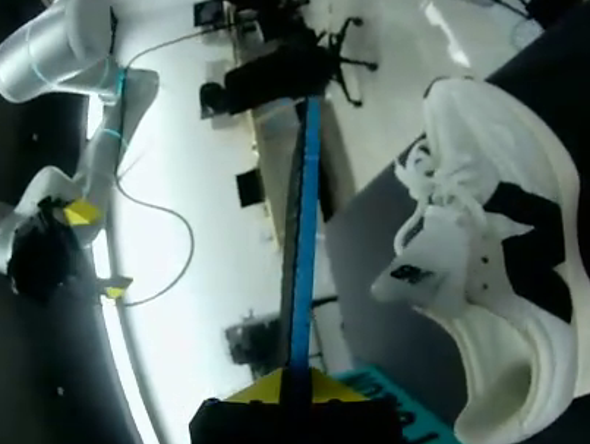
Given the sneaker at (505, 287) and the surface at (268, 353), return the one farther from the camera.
surface at (268, 353)
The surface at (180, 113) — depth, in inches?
130.0
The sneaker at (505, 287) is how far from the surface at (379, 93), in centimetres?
194.4
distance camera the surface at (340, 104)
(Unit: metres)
2.506
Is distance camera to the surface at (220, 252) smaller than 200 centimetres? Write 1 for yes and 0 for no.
0
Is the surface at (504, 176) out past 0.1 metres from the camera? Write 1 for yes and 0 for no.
1
